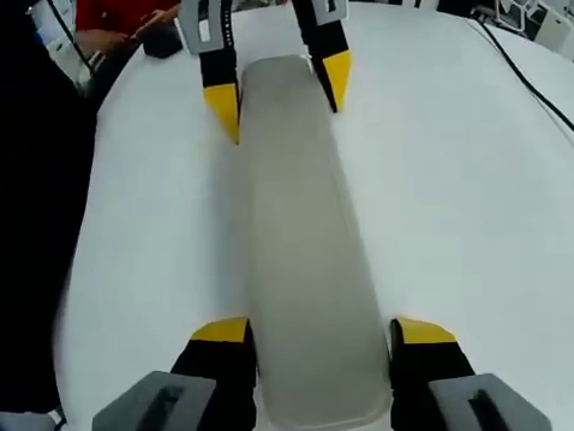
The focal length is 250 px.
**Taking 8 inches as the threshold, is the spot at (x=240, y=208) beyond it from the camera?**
No.

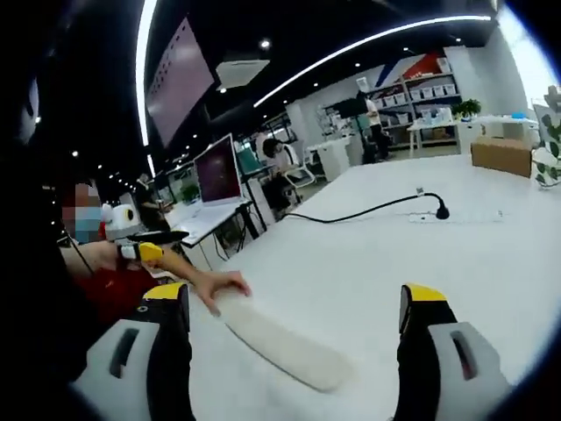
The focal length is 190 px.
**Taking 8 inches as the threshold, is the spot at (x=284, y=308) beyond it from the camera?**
Yes.

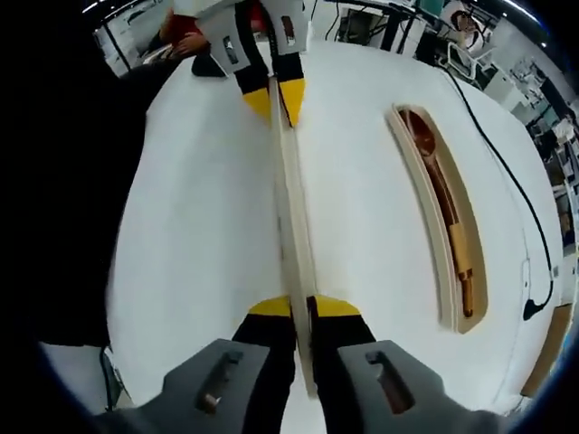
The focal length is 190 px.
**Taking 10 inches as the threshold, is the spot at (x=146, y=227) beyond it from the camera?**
No.

